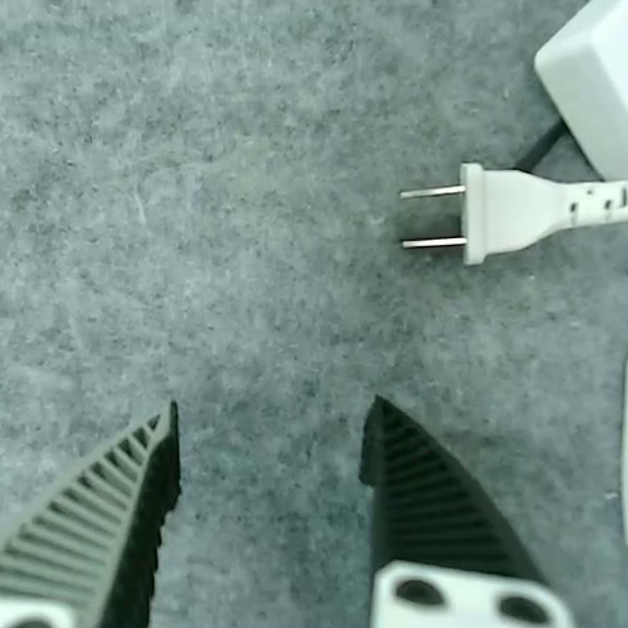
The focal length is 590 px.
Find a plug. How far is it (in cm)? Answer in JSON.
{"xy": [512, 209], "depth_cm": 14.1}
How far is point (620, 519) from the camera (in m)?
0.146
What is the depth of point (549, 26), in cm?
16.7
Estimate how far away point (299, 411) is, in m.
0.147
